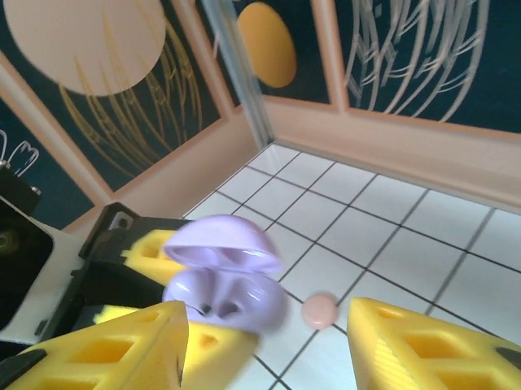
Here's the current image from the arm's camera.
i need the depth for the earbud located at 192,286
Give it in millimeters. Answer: 118 mm.
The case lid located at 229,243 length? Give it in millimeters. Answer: 40 mm.
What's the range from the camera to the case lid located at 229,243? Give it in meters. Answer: 0.114 m.
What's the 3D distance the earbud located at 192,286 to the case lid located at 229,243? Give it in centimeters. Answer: 2.2 cm.
